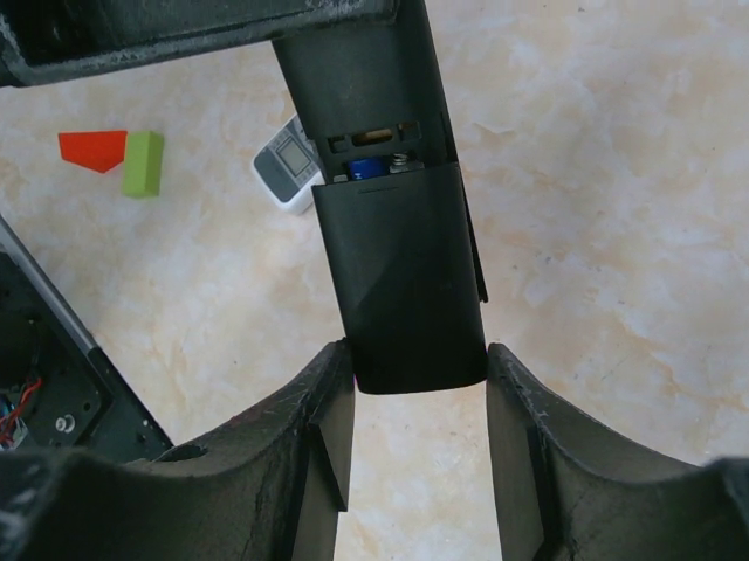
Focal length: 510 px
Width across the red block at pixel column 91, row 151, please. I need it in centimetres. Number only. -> 3.0
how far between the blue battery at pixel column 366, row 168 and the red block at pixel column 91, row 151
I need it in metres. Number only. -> 0.384
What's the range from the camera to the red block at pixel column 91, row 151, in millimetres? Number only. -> 400
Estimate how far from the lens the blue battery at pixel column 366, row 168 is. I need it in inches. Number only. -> 5.0
